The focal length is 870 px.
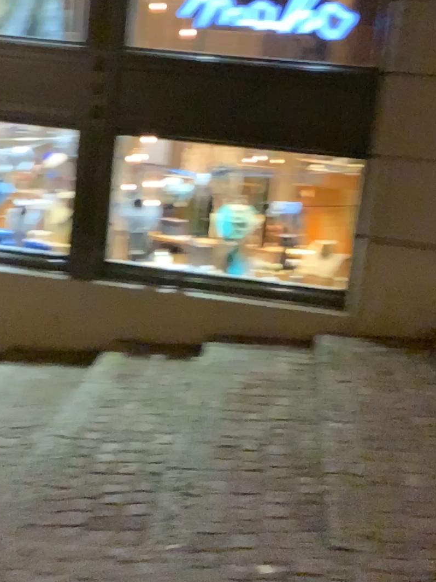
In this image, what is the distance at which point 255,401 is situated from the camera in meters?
4.35

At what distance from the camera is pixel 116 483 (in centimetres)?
350

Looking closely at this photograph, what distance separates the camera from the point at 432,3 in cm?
494

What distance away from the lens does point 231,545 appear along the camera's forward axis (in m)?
2.99

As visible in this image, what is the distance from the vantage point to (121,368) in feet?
16.2

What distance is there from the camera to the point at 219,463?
366 cm

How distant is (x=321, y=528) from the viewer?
3087 millimetres

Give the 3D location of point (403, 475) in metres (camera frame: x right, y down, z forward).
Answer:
(0.71, 0.71, 3.47)

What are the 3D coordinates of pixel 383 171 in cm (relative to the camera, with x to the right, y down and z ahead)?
(94, -68, 507)

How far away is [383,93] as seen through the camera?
503 cm

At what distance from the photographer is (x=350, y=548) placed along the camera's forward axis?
2946 mm
